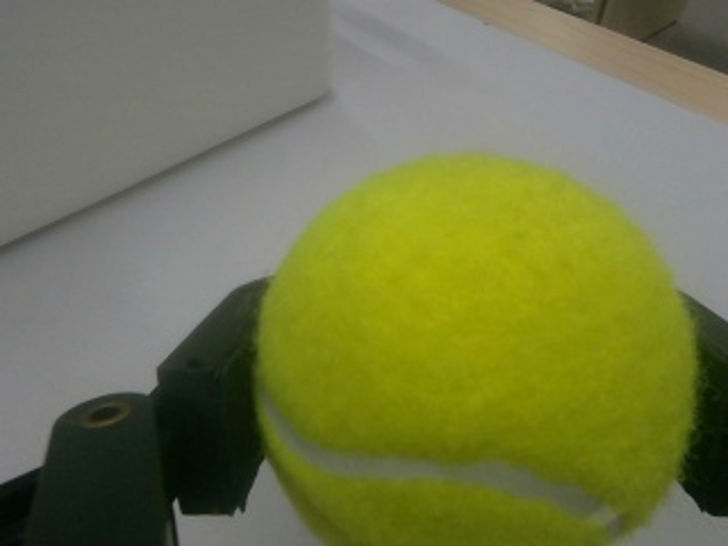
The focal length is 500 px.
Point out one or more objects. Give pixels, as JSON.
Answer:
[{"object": "ball", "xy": [474, 353]}]

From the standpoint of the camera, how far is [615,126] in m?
0.236

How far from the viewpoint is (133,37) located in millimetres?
179

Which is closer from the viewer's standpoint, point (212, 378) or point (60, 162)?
point (212, 378)

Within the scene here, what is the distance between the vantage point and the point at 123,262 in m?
0.194

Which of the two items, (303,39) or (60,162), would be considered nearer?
(60,162)

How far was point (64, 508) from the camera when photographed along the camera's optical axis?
50 millimetres

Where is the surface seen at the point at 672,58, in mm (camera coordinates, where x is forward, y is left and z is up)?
(321, -213, 149)

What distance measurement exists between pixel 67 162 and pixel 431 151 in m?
0.146

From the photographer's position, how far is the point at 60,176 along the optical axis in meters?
0.193

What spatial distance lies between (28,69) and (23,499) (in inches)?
6.03

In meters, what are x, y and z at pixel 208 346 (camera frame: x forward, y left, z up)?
(0.071, 0.022, -0.010)

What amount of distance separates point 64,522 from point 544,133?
238 millimetres

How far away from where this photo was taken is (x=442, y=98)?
257 millimetres

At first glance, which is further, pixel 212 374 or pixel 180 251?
pixel 180 251

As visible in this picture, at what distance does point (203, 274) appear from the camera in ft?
0.617

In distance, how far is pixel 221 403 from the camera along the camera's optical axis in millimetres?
66

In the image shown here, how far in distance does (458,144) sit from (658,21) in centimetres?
192.2
